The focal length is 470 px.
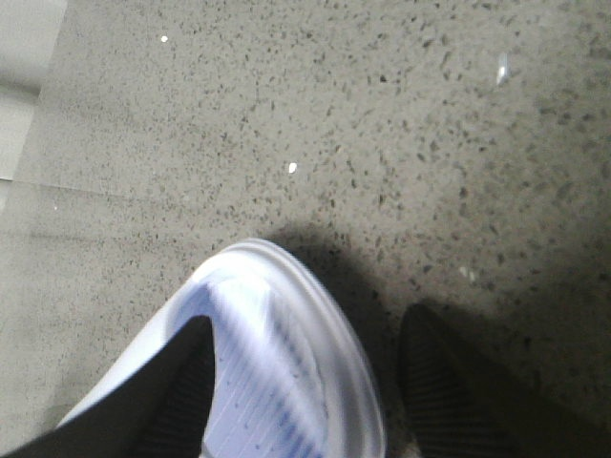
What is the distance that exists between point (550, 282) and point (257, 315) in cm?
8.6

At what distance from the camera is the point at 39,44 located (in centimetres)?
43.5

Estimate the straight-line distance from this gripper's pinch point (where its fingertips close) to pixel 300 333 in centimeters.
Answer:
1.6

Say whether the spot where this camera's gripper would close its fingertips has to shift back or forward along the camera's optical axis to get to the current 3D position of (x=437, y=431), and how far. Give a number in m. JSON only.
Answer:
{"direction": "back", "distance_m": 0.024}

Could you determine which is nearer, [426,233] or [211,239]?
[426,233]

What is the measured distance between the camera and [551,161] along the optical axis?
108 mm

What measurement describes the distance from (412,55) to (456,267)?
2.52 inches

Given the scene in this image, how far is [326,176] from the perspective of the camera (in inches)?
6.27

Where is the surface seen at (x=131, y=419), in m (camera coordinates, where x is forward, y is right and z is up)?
(0.072, -0.027, -0.031)

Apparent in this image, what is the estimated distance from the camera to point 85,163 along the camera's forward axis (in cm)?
33.5

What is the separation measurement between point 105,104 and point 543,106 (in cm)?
28.7

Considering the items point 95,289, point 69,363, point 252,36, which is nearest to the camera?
point 252,36

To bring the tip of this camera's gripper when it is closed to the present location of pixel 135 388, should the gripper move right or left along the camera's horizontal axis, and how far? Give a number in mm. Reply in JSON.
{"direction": "left", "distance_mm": 31}

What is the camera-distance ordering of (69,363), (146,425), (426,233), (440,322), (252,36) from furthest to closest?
1. (69,363)
2. (252,36)
3. (426,233)
4. (440,322)
5. (146,425)

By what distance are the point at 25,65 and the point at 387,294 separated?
0.456m

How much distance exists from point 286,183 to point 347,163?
0.030 metres

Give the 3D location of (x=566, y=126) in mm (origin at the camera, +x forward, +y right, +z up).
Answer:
(106, 58, 21)

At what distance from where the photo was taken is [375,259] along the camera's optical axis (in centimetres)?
14.0

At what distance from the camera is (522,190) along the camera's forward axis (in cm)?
11.1

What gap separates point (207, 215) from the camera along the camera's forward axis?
21.1 centimetres

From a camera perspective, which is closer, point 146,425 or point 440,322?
point 146,425

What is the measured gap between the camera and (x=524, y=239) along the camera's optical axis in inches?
4.32

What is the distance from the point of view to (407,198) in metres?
0.134

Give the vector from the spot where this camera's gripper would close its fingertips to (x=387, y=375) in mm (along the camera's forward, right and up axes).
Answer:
(16, 21, -13)

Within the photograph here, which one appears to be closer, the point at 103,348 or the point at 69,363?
the point at 103,348

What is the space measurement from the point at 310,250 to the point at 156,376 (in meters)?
0.083

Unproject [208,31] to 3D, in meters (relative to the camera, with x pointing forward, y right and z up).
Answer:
(0.228, -0.049, 0.091)
